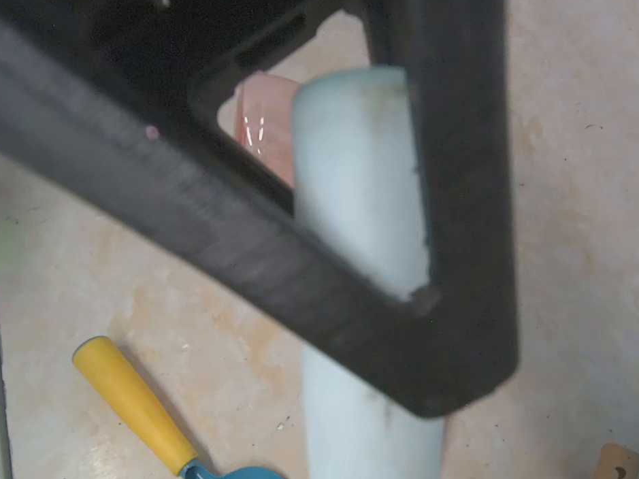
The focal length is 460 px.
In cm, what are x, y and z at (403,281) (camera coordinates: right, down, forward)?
(1.0, 0.5, 5.3)

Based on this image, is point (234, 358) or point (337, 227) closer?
point (337, 227)

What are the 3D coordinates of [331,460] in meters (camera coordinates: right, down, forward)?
(0.002, 0.030, 0.063)

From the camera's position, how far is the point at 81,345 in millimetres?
304

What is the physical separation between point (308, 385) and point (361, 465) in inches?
0.51

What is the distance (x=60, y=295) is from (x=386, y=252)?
351 millimetres

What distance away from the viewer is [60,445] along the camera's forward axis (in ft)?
0.97

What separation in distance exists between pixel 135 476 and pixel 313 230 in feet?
0.95

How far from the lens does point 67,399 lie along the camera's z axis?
30.9 cm

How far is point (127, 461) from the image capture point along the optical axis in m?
0.29

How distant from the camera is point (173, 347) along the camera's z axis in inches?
12.79

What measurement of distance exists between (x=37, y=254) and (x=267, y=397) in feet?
0.65

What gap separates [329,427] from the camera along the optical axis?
0.06 meters

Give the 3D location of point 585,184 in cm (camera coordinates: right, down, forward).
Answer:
(23.7, -4.5, 38.9)

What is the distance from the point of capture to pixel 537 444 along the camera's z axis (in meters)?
0.28

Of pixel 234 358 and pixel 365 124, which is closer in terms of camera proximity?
pixel 365 124

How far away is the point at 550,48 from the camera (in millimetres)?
477

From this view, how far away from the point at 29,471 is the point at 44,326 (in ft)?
0.29

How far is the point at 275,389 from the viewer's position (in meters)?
0.31

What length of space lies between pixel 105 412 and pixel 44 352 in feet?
0.20
